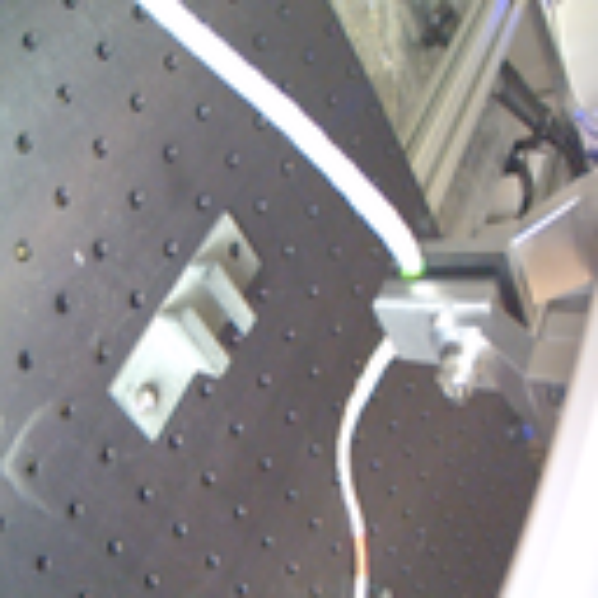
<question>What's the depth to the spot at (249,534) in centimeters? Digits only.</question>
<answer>25.9</answer>
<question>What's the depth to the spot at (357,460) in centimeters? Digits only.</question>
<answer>30.7</answer>
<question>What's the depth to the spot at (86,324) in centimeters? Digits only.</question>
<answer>20.7</answer>
